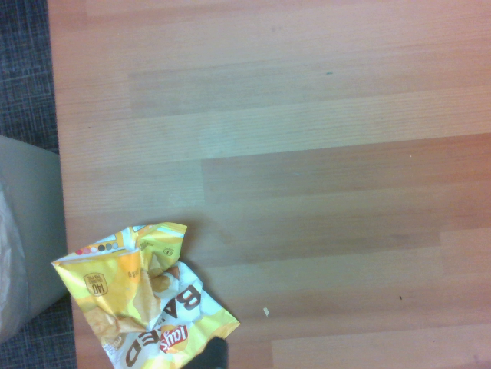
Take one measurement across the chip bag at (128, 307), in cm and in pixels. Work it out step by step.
Physical size: about 9.8 cm
Endpoints: (92, 328), (193, 272)
Size in the image = sqrt((193 - 92)^2 + (328 - 272)^2) = 115 px
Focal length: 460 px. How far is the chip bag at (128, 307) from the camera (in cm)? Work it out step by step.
Distance = focal length * physical size / size in the image = 460 * 9.8 / 115 = 39.2 cm
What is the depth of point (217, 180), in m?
0.45
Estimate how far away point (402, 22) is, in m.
0.45
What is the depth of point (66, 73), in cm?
45.5
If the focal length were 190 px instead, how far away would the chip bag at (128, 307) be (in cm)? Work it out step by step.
Distance = focal length * physical size / size in the image = 190 * 9.8 / 115 = 16.2 cm
